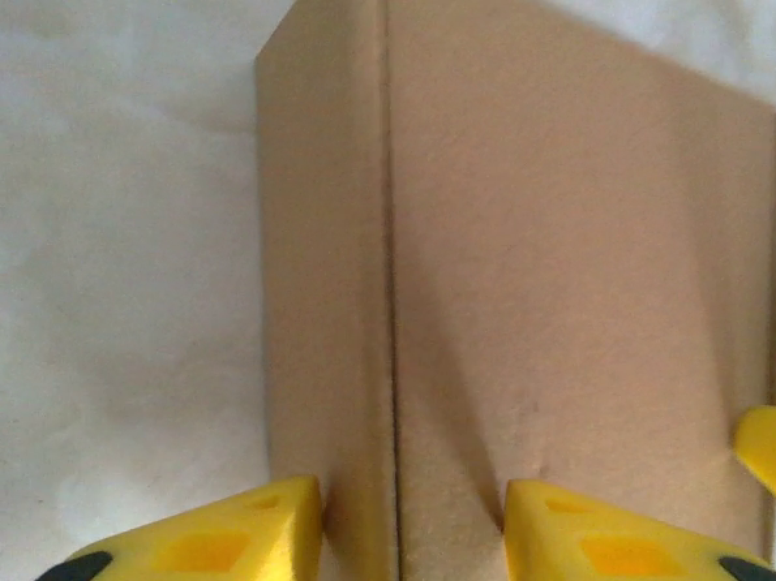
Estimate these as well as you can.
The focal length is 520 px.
Input: Left or right: where is the box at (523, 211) relative to the jaws?
Output: Right
Input: I need the approach-axis distance from the fingertips to the box.
Output: Approx. 2.9 cm
Input: From the gripper's perspective, how far above or below its aim is the box?
Output: Up 4.7 cm
